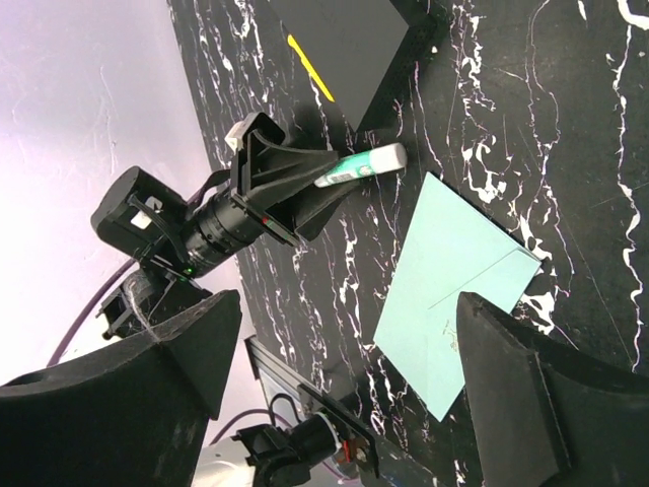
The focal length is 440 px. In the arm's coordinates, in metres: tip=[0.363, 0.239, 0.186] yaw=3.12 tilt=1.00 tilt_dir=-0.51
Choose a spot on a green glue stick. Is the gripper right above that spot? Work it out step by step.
Green glue stick: pixel (384, 159)
Where the gripper would land: (599, 197)
Gap right in the picture ≈ -0.152 m
Gap up in the picture ≈ -0.008 m (measured parallel to the ground, though from here the point appears above the landing spot)
Picture right, in the arm's axes = (cos(yaw), sin(yaw)) = (cos(3.12), sin(3.12)) = (-1.000, 0.022)
Picture up, in the arm's axes = (-sin(yaw), cos(yaw)) = (-0.022, -1.000)
Move = gap right · picture right + gap up · picture up = -0.152 · (-1.000, 0.022) + (-0.008) · (-0.022, -1.000) = (0.152, 0.005) m
Target = tip + move = (0.363, 0.239) + (0.152, 0.005) = (0.515, 0.244) m
Distance to move = √(0.152² + 0.005²) = 0.152 m
Lined up (within 0.02 m)? 0.152 ≥ 0.02, so no
